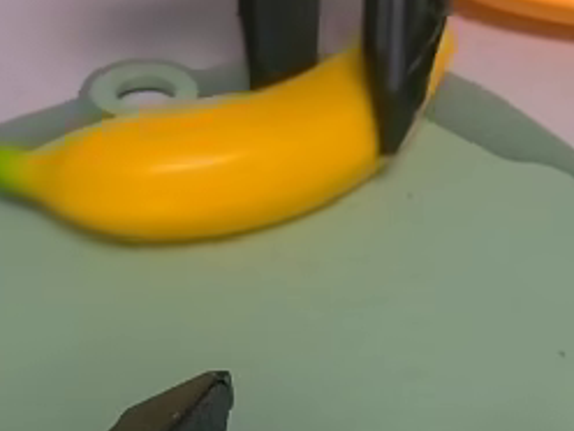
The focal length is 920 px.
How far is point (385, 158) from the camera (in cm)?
28.1
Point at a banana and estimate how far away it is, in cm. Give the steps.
Position in the image: (258, 158)
Endpoints: (48, 209), (373, 117)
Size in pixels = √((373 − 48)² + (209 − 117)²) = 338 px
Real size ≈ 9.4 cm
Distance from the camera = focal length × real size / size in pixels = 920 × 9.4 / 338 = 25.6 cm
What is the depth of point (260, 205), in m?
0.252
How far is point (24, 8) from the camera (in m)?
0.339
